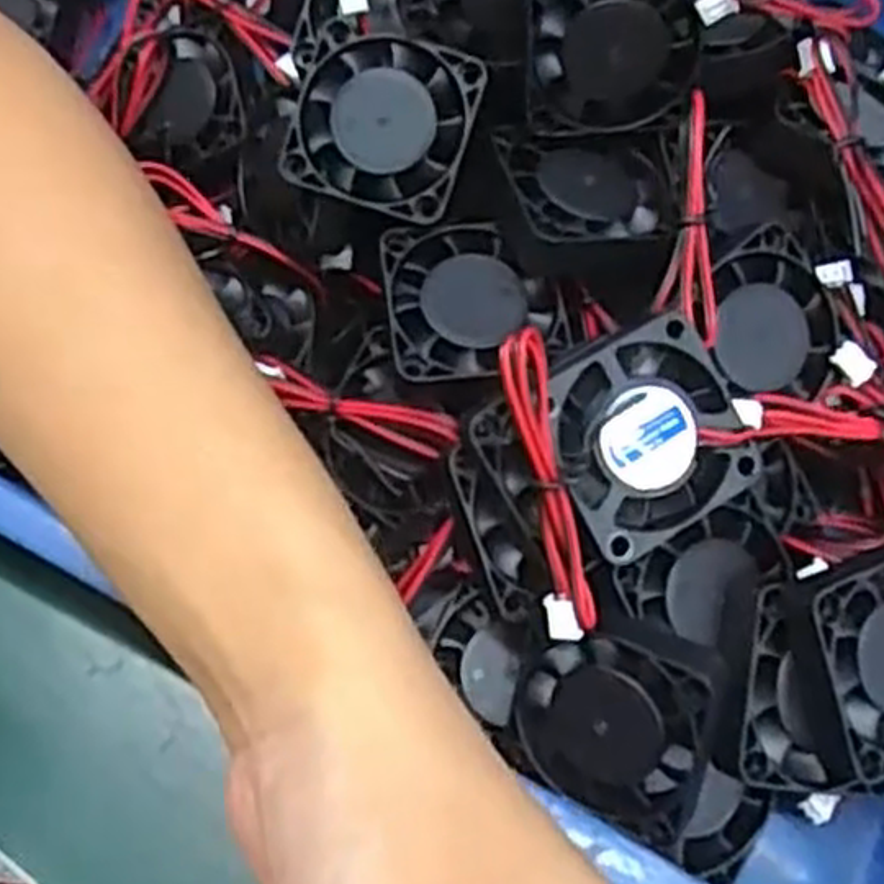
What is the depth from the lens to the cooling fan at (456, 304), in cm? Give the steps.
Opposite edges: (386, 314), (553, 315)
Real span across the line of sight ~ 3.8 cm
Span in pixels = sqrt((553 - 386)**2 + (315 - 314)**2) = 167 px
Focal length ~ 1140 px
Distance from the camera = focal length * real span / span in pixels = 1140 * 3.8 / 167 = 25.9 cm
